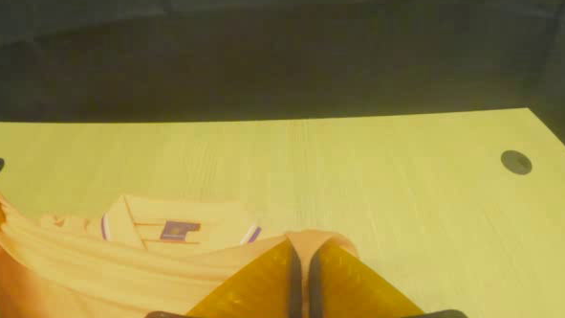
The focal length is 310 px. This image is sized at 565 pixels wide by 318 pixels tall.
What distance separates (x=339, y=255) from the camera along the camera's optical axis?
5.20 inches

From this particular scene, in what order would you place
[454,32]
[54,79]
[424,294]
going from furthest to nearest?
[54,79]
[454,32]
[424,294]

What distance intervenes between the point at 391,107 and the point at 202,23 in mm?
322

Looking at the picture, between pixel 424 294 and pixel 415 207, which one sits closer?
pixel 424 294

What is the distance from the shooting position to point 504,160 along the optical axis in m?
0.35

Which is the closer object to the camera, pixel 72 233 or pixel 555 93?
pixel 72 233

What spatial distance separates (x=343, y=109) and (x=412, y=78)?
0.12 meters

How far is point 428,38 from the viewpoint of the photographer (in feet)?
1.22

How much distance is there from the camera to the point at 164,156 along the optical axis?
15.57 inches

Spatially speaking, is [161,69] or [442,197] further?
[161,69]

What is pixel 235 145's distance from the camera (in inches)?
16.20

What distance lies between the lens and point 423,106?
452 mm

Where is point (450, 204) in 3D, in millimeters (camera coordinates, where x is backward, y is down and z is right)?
(-315, 67, 193)

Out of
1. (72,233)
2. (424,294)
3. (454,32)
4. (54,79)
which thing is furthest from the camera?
(54,79)

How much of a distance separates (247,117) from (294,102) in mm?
80

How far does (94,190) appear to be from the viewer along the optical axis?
1.135 ft

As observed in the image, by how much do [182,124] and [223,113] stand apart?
69mm

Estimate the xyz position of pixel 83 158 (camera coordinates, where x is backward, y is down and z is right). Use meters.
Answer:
(-0.389, 0.012, -0.298)

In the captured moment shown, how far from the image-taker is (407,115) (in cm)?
44.5

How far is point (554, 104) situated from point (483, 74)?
0.19 m

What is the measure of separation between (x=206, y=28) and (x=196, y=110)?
5.93 inches

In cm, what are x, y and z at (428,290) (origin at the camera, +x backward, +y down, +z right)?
(-24.3, 14.9, 13.3)

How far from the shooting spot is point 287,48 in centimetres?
39.7
